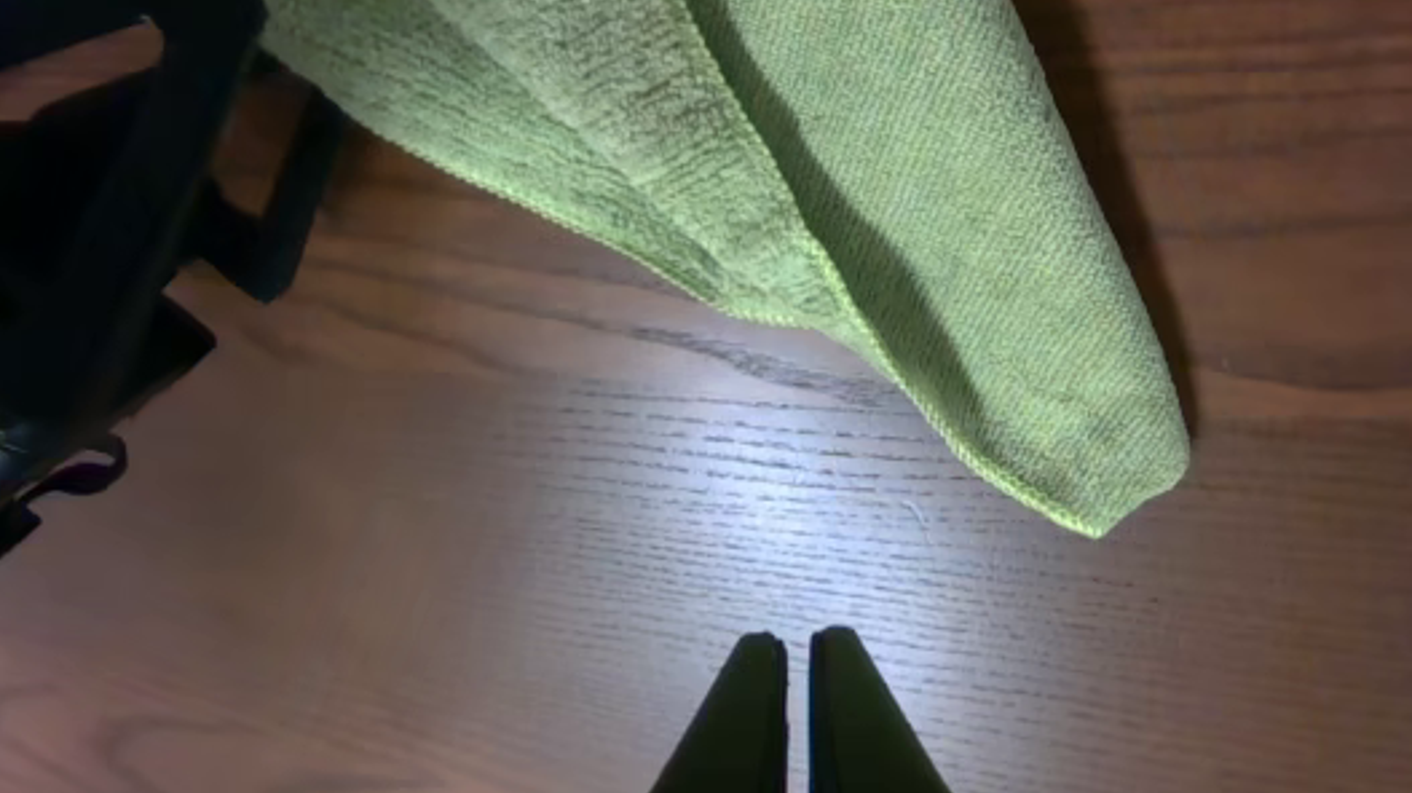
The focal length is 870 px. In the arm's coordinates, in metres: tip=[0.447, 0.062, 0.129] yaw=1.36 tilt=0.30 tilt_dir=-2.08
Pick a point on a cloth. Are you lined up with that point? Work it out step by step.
Cloth: pixel (730, 76)
Where the gripper would land: (932, 362)
Offset right in the image ≈ -0.048 m
Offset up in the image ≈ 0.063 m
Image right, in the arm's axes = (cos(yaw), sin(yaw)) = (cos(1.36), sin(1.36)) = (0.209, 0.978)
Image up, in the arm's axes = (-sin(yaw), cos(yaw)) = (-0.978, 0.209)
Move = offset right × image right + offset up × image up = -0.048 × (0.209, 0.978) + 0.063 × (-0.978, 0.209) = (-0.072, -0.034) m
Target = tip + move = (0.447, 0.062) + (-0.072, -0.034) = (0.375, 0.028) m
Distance to move = √((-0.072)² + (-0.034)²) = 0.080 m
Lined up (within 0.02 m)? 0.080 ≥ 0.02, so no
